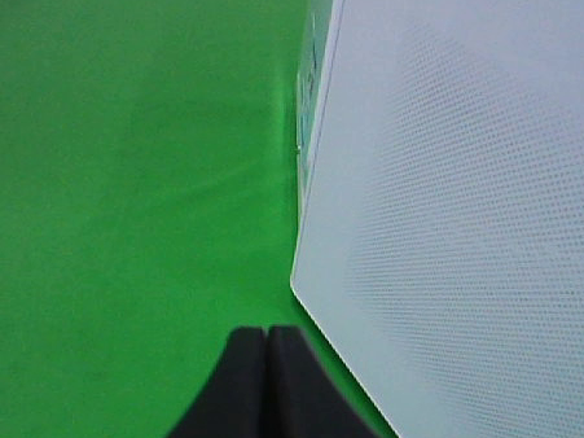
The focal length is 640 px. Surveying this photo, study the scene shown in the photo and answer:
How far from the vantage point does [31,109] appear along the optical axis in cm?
52.3

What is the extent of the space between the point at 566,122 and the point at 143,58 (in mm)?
492

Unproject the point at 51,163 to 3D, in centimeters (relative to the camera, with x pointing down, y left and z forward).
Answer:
(-4.1, 18.0, 47.1)

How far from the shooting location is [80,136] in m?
0.499

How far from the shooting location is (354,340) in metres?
0.317

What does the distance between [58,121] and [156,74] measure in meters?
0.109

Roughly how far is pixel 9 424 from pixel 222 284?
0.458 feet

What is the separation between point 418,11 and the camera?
21.6 cm

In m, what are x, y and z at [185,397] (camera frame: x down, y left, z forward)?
(0.093, 0.056, 0.335)

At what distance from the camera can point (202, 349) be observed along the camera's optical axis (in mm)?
358

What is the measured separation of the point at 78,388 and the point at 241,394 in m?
0.270

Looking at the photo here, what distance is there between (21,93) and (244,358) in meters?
0.506

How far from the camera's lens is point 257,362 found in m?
0.101

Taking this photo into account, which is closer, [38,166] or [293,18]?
[38,166]

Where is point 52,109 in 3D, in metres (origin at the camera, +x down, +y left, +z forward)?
(-0.091, 0.199, 0.525)

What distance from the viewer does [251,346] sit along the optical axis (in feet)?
0.353

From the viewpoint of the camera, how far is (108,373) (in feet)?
1.120

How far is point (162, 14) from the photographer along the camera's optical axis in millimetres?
677

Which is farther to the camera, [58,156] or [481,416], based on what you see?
[58,156]

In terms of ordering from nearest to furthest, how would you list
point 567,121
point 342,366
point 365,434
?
point 365,434 → point 567,121 → point 342,366

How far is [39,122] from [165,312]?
0.751ft

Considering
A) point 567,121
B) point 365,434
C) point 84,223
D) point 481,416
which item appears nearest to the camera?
point 365,434

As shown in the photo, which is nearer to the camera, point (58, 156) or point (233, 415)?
point (233, 415)
